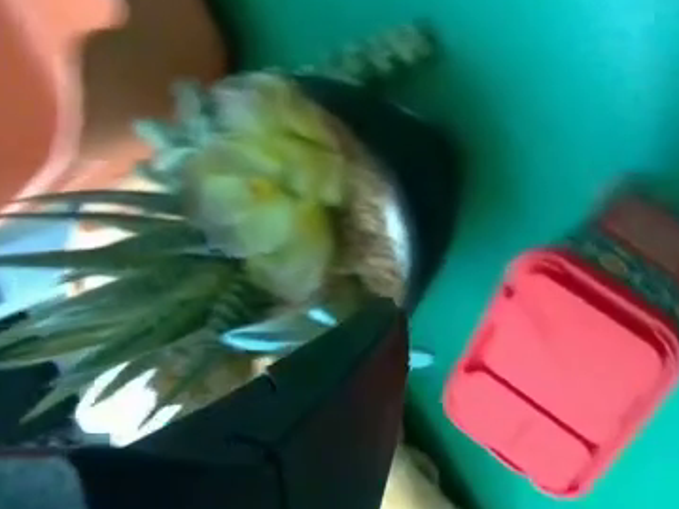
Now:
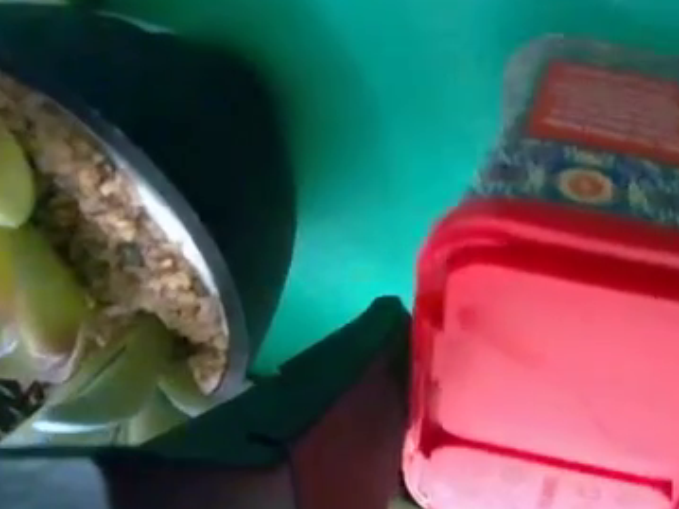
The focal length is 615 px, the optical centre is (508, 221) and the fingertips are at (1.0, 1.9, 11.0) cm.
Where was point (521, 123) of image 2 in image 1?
[595, 221]
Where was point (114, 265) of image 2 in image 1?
[355, 243]
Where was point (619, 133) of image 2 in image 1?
[645, 248]
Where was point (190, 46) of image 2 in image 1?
[420, 123]
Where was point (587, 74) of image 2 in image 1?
[643, 209]
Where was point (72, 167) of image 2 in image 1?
[359, 183]
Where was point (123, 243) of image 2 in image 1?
[367, 232]
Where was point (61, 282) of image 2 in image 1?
[330, 243]
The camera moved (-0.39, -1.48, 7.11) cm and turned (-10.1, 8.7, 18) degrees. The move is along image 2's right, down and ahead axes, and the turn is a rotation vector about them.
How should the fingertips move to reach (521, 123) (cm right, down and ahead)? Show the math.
Same point in image 1: (595, 221)
Lens distortion: too large to triangulate
Depth by eye: about 10.0 cm
Right of the camera = (x - centre x) * depth / focal length = (521 - 508) * 10.0 / 615 = 0.2 cm
Down from the camera = (y - centre y) * depth / focal length = (123 - 221) * 10.0 / 615 = -1.6 cm
Offset = (right, down, depth) - fingertips = (0.2, -1.6, 10.0) - (1.0, 1.9, 11.0) = (-0.8, -3.5, -1.0) cm
Between the fingers? no
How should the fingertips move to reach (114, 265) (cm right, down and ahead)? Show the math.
Same point in image 1: (355, 243)
Lens distortion: small
Corrected for the turn = (355, 243) rotated by (10.1, -8.7, -18) degrees = (250, 198)
Disparity in x = 250 - 114 = 136 px
Pixels from centre = 250 - 508 = -258 px
Depth = (focal length * move right - pixels from centre * move ahead) / disparity = (615 * (-0.39) - (-258) * 7.11) / 136 = (-239.85 - (-1834.38)) / 136 = 1594.53 / 136 = 11.7 cm
Right of the camera = (x - centre x) * depth / focal length = (114 - 508) * 11.7 / 615 = -7.5 cm
Down from the camera = (y - centre y) * depth / focal length = (265 - 221) * 11.7 / 615 = 0.8 cm
Offset = (right, down, depth) - fingertips = (-7.5, 0.8, 11.7) - (1.0, 1.9, 11.0) = (-8.5, -1.1, 0.7) cm
Between the fingers? no
